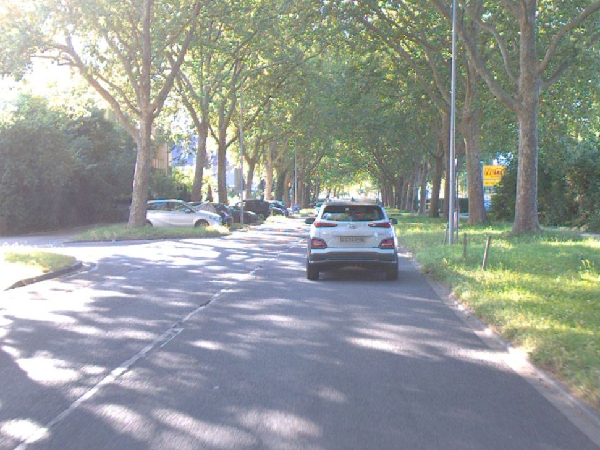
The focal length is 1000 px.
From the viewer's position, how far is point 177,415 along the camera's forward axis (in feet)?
23.1

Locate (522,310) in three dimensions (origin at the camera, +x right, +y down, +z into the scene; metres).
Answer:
(2.70, 0.99, 12.03)

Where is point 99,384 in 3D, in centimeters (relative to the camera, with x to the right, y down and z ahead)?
(-166, 125, 837)

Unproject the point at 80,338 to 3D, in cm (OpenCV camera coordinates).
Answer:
(-243, 120, 1120)

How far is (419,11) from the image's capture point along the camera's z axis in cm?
5362

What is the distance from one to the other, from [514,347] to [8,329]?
232 inches

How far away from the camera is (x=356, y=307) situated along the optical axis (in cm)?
1415

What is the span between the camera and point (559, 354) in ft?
29.5

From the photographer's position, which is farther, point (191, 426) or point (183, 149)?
point (183, 149)

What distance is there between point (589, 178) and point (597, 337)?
38924mm

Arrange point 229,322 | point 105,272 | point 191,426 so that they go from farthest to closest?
point 105,272, point 229,322, point 191,426

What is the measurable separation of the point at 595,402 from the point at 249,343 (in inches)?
161

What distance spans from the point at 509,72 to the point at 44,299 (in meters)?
23.5

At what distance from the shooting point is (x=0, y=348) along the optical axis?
34.3ft

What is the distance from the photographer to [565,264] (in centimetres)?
1887

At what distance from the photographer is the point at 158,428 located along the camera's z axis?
6674mm

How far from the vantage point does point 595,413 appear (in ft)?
23.7

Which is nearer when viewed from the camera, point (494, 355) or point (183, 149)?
point (494, 355)

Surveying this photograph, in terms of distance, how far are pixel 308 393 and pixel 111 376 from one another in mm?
1845

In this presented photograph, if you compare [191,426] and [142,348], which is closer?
[191,426]

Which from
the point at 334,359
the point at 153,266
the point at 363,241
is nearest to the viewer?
the point at 334,359

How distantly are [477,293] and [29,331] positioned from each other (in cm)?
634

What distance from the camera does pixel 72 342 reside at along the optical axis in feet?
36.2
